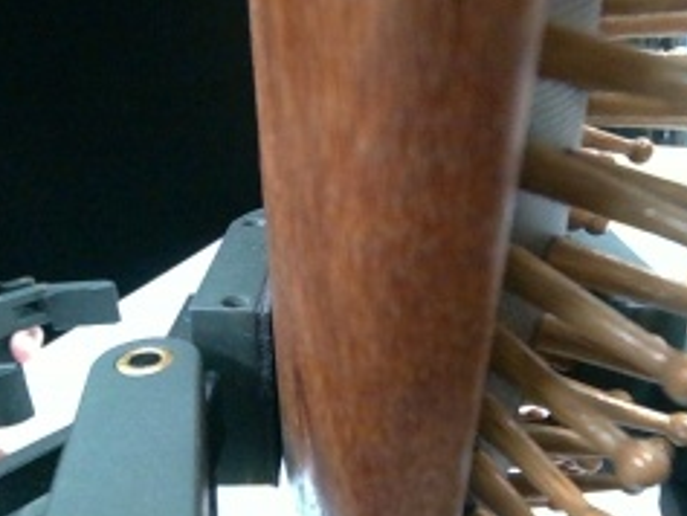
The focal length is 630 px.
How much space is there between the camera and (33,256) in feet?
3.836

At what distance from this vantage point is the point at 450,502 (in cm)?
6.5

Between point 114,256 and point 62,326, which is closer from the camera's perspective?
point 62,326

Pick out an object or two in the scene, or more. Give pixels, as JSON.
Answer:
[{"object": "pegs", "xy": [653, 227]}]

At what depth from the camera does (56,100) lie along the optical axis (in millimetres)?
1120

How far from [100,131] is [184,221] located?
24.2 centimetres

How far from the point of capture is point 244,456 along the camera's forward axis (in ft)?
0.283

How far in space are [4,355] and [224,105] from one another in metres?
1.030

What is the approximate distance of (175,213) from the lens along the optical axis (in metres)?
1.307

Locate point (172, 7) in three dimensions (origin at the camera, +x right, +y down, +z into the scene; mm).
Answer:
(-318, -468, 1194)

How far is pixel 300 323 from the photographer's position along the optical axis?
0.197 feet

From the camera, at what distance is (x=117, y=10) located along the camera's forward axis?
114.0 cm

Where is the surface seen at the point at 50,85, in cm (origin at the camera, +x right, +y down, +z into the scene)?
(-50.3, -29.7, 110.6)

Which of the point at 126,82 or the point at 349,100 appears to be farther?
the point at 126,82

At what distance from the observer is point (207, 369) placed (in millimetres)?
82

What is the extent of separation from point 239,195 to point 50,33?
46.6 cm

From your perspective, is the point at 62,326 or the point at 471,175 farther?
the point at 62,326
